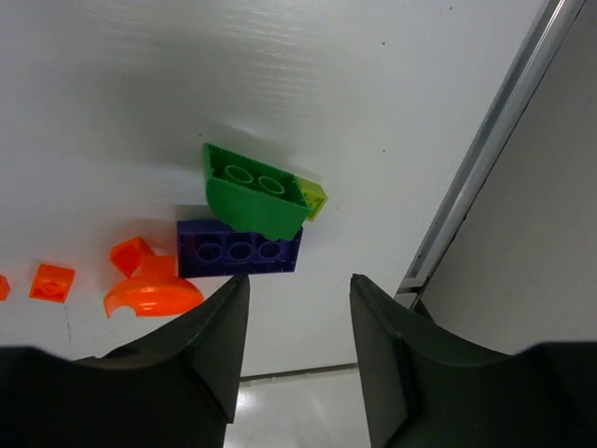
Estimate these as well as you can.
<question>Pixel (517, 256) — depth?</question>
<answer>26.3 cm</answer>
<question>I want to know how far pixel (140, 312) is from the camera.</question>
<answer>17.9 cm</answer>
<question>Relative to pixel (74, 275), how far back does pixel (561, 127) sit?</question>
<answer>4.0 cm</answer>
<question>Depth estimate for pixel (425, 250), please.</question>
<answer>28.4 cm</answer>
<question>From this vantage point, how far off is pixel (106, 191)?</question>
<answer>16.5 cm</answer>
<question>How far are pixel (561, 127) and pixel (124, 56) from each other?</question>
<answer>24.6 cm</answer>
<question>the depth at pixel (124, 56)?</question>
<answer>13.5 cm</answer>
